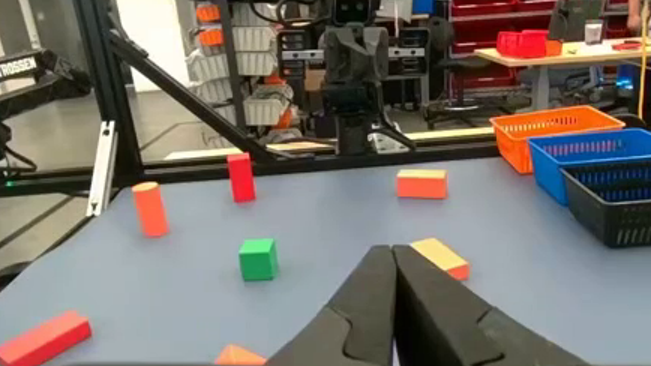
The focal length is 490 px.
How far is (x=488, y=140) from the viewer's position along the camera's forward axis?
30.51 inches

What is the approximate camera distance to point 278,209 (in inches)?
24.45

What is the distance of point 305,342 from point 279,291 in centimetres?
38.7

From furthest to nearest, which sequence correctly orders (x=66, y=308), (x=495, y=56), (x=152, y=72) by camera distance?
(x=495, y=56), (x=152, y=72), (x=66, y=308)

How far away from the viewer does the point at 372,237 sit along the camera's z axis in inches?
20.55

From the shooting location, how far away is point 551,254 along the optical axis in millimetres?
451

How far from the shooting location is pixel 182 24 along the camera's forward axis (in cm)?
469.7

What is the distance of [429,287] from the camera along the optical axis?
0.081 m

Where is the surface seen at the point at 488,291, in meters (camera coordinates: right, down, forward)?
(0.138, 0.092, 0.405)

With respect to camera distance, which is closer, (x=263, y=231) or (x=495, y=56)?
(x=263, y=231)

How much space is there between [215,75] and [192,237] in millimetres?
2366

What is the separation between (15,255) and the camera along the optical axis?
266.9 centimetres

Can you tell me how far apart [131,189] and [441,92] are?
11.865ft

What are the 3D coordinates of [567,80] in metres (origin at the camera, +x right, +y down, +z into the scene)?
(1.899, -0.805, 3.715)

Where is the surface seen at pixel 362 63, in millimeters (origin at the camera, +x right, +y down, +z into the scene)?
(42, -133, 542)

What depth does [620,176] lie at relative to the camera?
510 millimetres

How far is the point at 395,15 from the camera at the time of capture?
151.44 inches

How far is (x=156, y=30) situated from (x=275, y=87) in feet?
7.065

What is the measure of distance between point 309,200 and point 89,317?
299 mm

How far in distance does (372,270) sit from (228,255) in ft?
1.452

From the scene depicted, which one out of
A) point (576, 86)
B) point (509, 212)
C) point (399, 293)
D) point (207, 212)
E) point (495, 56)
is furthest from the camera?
point (576, 86)

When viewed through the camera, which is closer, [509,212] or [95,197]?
[509,212]

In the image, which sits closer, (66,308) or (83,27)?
(66,308)
